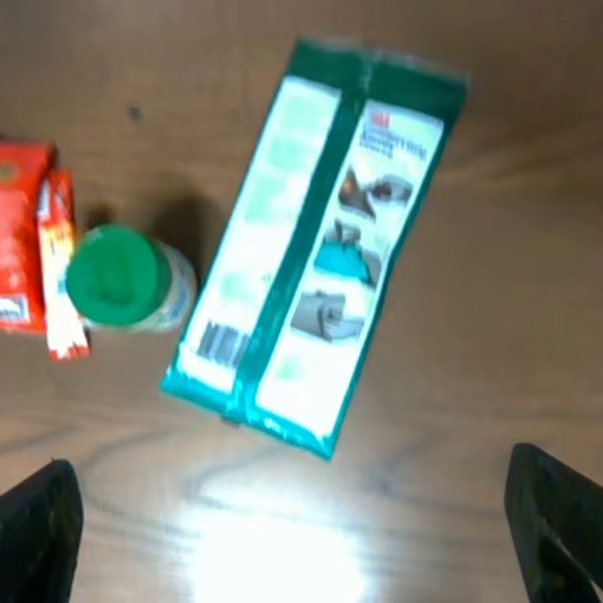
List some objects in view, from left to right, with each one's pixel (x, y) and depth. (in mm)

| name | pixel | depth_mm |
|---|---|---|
| red snack packet | [66, 336] | 433 |
| bottle with green lid | [116, 276] | 350 |
| green and white packet | [276, 340] | 399 |

